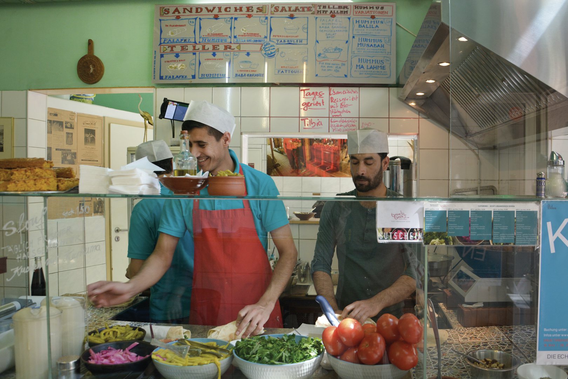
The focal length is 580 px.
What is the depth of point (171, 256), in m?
1.620
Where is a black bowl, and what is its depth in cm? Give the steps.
Pixel: (122, 366)
Edge pixels: (81, 361), (151, 353)
Size in pixels = √((151 − 81)² + (361 − 353)²) = 70 px
True size ≈ 18.4 cm
Distance from the camera = focal length × true size ÷ size in pixels = 580 × 18.4 ÷ 70 = 152.5 cm
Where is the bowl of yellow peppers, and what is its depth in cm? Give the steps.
Pixel: (115, 334)
Edge pixels: (87, 337), (145, 331)
Size in pixels = √((145 − 87)² + (337 − 331)²) = 58 px
True size ≈ 16.2 cm
Distance from the camera = focal length × true size ÷ size in pixels = 580 × 16.2 ÷ 58 = 162.0 cm
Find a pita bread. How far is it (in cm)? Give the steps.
Pixel: (226, 332)
Edge pixels: (207, 333), (264, 330)
Size in pixels = √((264 − 207)² + (333 − 330)²) = 57 px
True size ≈ 15.5 cm
Distance from the camera = focal length × true size ÷ size in pixels = 580 × 15.5 ÷ 57 = 157.7 cm
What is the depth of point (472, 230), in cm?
150.1
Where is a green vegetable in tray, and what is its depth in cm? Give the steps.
Pixel: (279, 348)
Edge pixels: (234, 350), (323, 348)
Size in pixels = √((323 − 234)² + (350 − 348)²) = 89 px
True size ≈ 22.8 cm
Distance from the camera = focal length × true size ÷ size in pixels = 580 × 22.8 ÷ 89 = 148.6 cm
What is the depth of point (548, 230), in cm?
150.5
